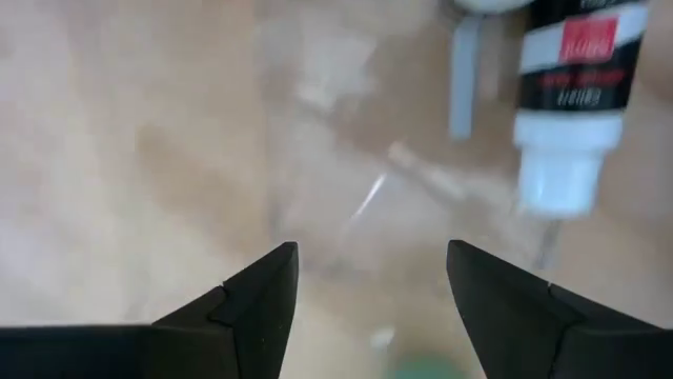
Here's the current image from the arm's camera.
What left-right and up-down translation of the end effector aligns it with the white paint bottle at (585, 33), leaving depth alone?
A: left 2.1 inches; up 2.5 inches B: right 2.1 inches; up 2.5 inches C: left 2.1 inches; down 2.5 inches D: right 2.1 inches; down 2.5 inches
B
How far away does the white paint bottle sit from the point where this was shot?
A: 1.4 inches B: 3.4 inches C: 2.2 inches D: 5.3 inches
B
